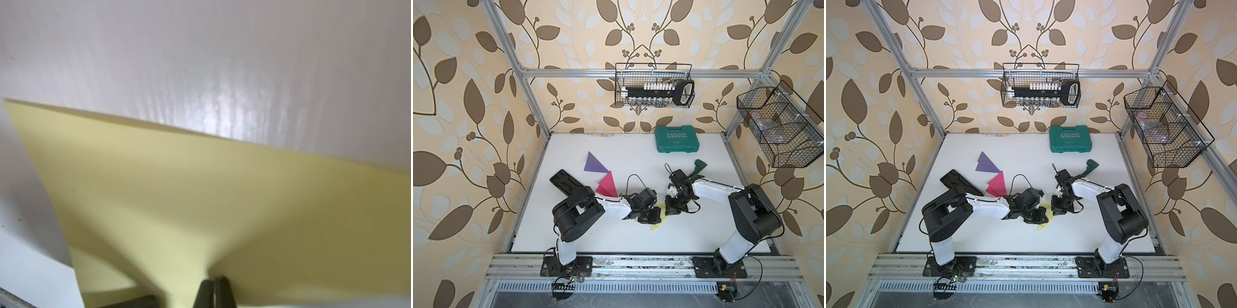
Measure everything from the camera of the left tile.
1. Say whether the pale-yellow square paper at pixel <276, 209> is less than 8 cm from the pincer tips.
yes
